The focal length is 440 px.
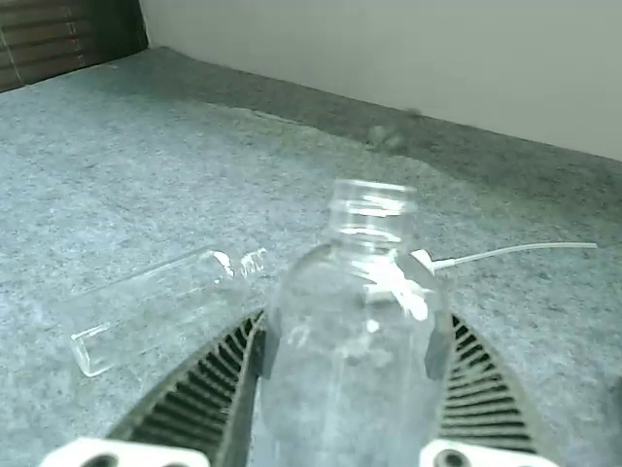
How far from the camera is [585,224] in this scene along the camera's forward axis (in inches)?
12.61

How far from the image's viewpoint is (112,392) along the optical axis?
0.22 m

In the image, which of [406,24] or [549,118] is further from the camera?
[406,24]

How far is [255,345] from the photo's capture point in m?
0.11

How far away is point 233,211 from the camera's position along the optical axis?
0.34m

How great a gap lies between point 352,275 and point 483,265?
0.715 ft

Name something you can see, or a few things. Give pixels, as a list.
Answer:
- clear uncapped bottle (369, 263)

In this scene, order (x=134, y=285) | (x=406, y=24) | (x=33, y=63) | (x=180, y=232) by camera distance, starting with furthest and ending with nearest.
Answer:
(x=33, y=63)
(x=406, y=24)
(x=180, y=232)
(x=134, y=285)

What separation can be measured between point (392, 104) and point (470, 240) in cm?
24.3

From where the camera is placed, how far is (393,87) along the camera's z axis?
1.591 feet

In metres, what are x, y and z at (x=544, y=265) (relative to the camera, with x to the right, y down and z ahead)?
(0.145, 0.021, 0.287)

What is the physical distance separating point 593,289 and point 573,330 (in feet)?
0.13

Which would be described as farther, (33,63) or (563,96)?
(33,63)

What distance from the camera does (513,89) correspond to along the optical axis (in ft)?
1.35

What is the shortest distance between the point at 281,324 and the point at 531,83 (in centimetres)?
39.2

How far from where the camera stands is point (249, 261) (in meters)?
0.30

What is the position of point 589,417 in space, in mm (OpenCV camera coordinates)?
(125, 86, 206)

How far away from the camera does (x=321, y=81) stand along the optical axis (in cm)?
53.9
